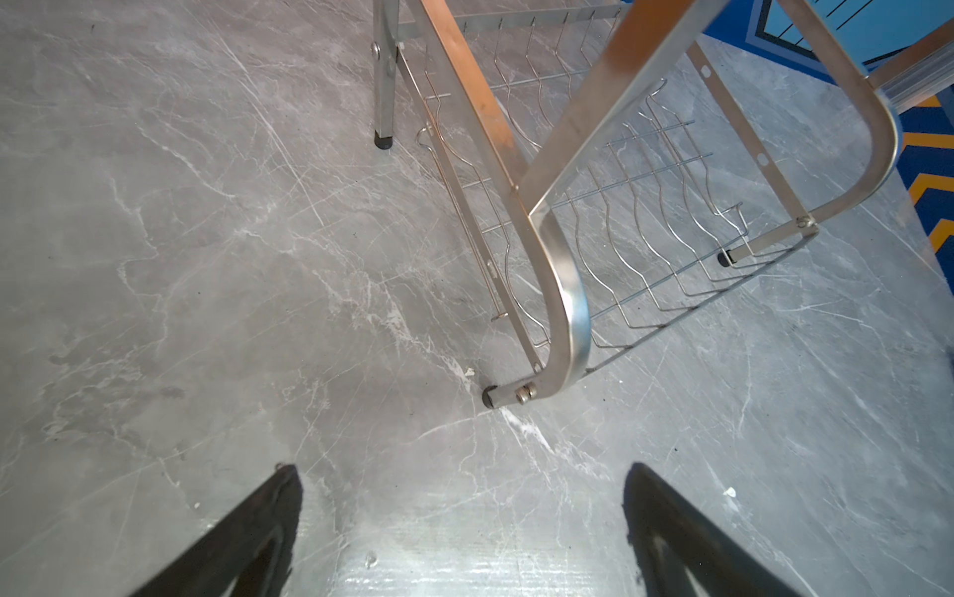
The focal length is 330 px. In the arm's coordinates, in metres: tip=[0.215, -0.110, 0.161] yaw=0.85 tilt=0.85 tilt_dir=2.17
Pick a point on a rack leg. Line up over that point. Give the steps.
Rack leg: pixel (382, 106)
Going straight down, the gripper lands at: (400, 450)
Offset right in the picture ≈ -0.033 m
Offset up in the picture ≈ 0.233 m
Picture right, in the arm's axes = (cos(yaw), sin(yaw)) = (cos(0.85), sin(0.85)) = (0.660, 0.751)
Picture up, in the arm's axes = (-sin(yaw), cos(yaw)) = (-0.751, 0.660)
Move = offset right × picture right + offset up × picture up = -0.033 × (0.660, 0.751) + 0.233 × (-0.751, 0.660) = (-0.197, 0.129) m
Target = tip + move = (0.215, -0.110) + (-0.197, 0.129) = (0.018, 0.019) m
Length of the move = √((-0.197)² + 0.129²) = 0.235 m
Lined up before the move (within 0.02 m)? 0.235 ≥ 0.02, so no
